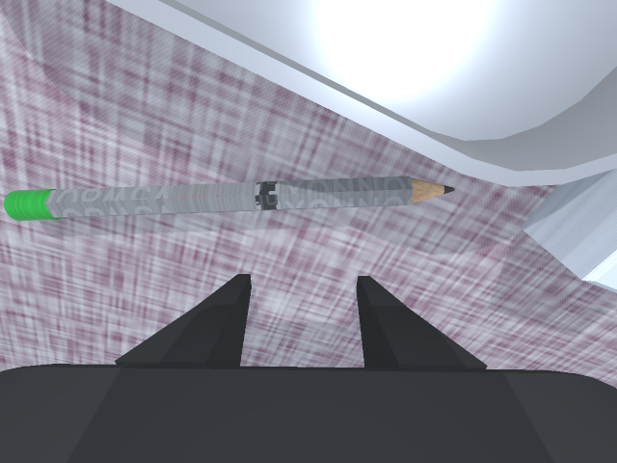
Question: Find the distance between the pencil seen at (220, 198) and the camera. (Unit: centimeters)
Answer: Roughly 8.3 centimeters

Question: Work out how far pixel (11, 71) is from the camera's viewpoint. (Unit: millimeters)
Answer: Roughly 75 millimeters

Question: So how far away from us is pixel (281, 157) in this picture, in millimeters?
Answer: Roughly 86 millimeters

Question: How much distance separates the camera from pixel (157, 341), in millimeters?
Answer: Roughly 63 millimeters

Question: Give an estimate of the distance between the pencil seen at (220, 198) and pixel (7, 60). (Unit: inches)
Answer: Roughly 2.4 inches

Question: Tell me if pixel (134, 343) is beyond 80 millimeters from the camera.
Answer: Yes

